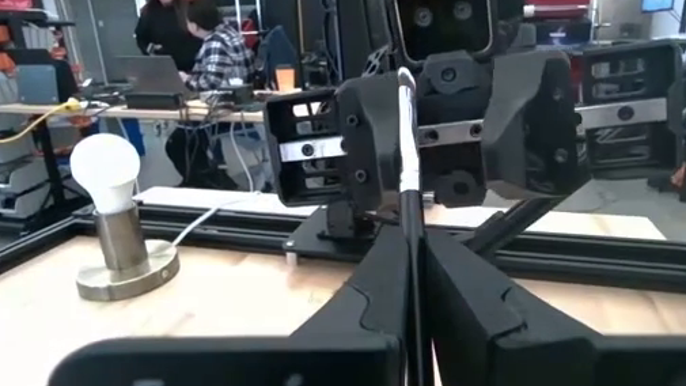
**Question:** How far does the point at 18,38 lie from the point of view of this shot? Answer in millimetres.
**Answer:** Around 2386 mm.

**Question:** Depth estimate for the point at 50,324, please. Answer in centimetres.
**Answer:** The camera is 41.3 cm from the point at 50,324.

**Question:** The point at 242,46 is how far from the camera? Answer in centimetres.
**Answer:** Roughly 258.2 cm.

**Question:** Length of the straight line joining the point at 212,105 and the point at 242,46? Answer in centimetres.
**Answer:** Around 84.3 cm.

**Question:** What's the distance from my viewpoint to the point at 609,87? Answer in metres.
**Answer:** 0.179 m.

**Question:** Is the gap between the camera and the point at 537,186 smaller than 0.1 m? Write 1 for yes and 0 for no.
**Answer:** 0

